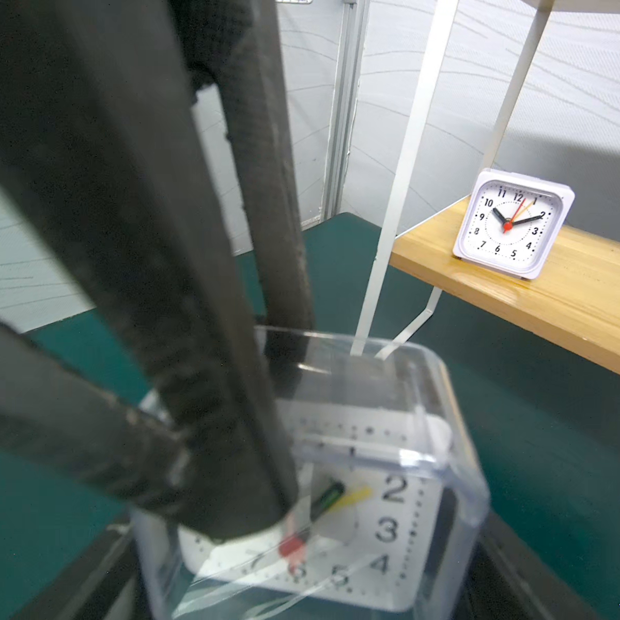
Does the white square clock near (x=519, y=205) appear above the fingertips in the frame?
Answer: Yes.
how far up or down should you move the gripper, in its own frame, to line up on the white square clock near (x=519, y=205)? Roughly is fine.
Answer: Up by 0.04 m.
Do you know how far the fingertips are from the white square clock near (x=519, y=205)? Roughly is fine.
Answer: Approximately 0.23 m.
